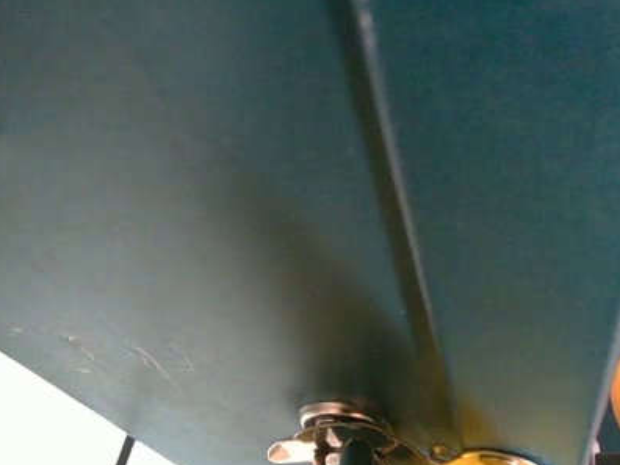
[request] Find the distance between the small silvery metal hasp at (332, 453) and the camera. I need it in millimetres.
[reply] 80mm
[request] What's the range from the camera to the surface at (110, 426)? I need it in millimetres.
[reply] 134mm
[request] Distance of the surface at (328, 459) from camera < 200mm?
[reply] Yes
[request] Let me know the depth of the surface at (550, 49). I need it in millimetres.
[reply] 35mm
